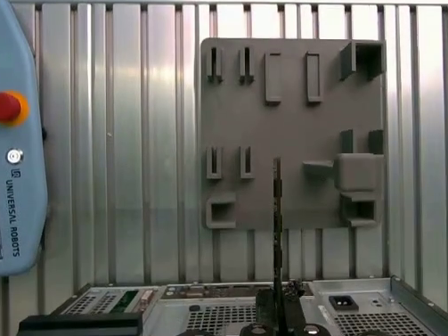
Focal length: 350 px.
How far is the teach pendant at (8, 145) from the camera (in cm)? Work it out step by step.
True size ≈ 28.4 cm
Endpoints: (8, 3), (8, 274)
Size in pixels = 274 - 3 = 271 px
Distance from the camera = focal length × true size / size in pixels = 350 × 28.4 / 271 = 36.7 cm
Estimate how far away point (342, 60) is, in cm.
39.9
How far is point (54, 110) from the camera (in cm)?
39.7
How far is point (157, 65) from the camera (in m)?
0.403
